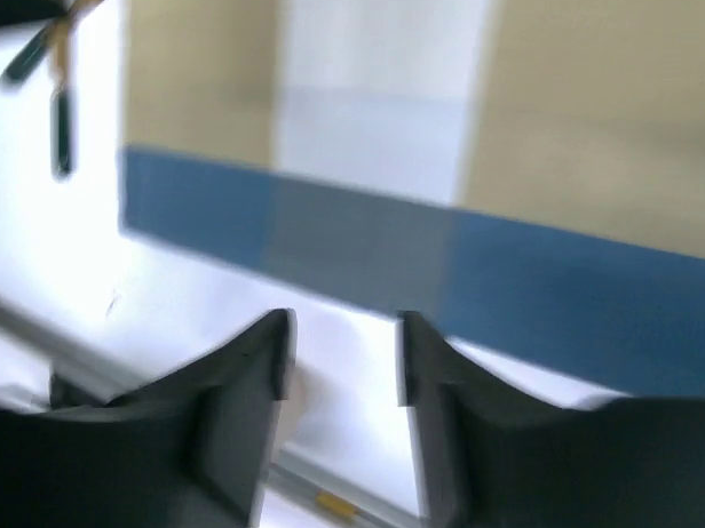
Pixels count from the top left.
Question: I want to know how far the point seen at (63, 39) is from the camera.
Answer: about 0.399 metres

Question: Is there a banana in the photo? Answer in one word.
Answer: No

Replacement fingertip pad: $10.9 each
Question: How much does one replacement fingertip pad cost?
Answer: One replacement fingertip pad costs $10.9.

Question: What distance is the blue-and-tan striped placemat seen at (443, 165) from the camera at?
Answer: about 0.273 metres

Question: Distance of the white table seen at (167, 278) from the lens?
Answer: about 0.417 metres

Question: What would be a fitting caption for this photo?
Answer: A black gripper hovers over a white surface with a tan, white and blue striped cloth laid on it.

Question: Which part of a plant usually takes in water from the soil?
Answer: The roots usually take in water from the soil.

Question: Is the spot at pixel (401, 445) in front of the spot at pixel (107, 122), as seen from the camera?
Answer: yep

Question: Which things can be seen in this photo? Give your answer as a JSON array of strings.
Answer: ["striped cloth or placemat", "white surface", "black gripper fingers", "dark-and-orange object", "grey rail"]

